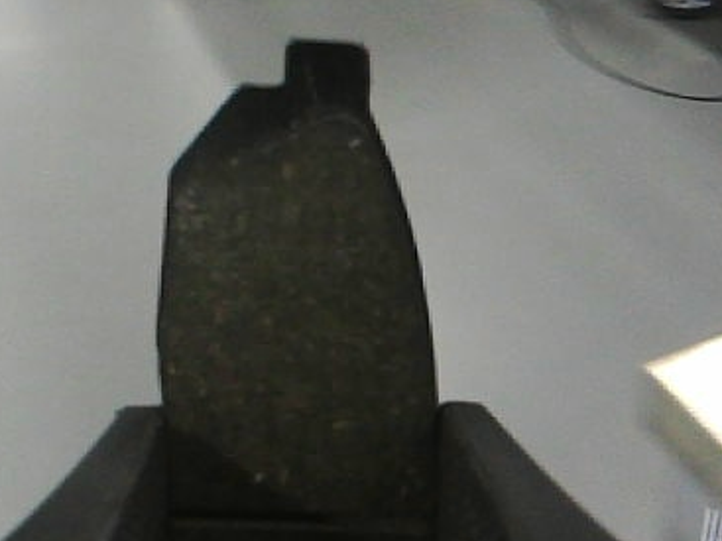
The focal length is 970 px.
The front-to-back separation from the spot at (290, 378) back to the spot at (575, 418) is 1.40 m.
Judging by eye, the spot at (111, 335) is 1.72 m from the camera.
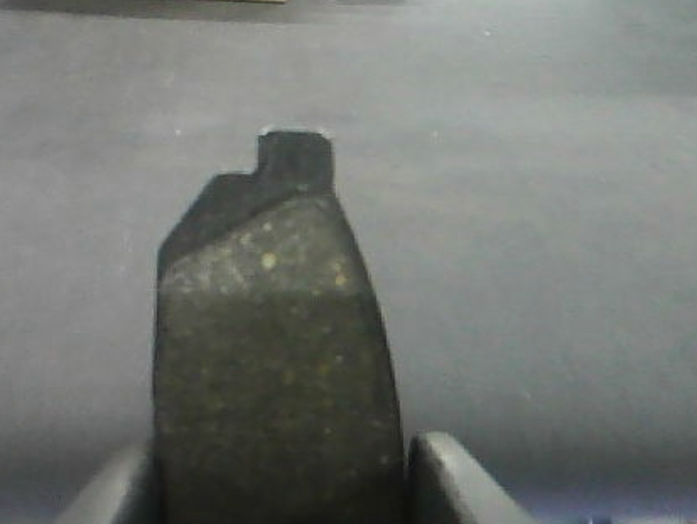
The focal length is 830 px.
The front-to-back separation from the spot at (304, 371) back to the spot at (129, 159) is 0.68 m.
Judging by eye, the spot at (76, 66) is 1.01 m from the camera.
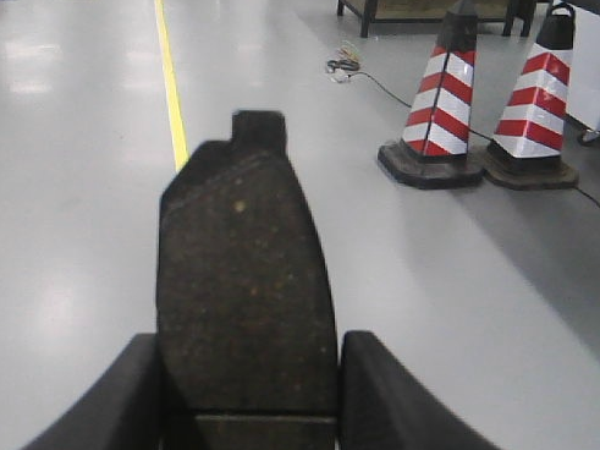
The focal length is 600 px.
Judging by eye, the spot at (497, 322) is 1.72 m from the camera.
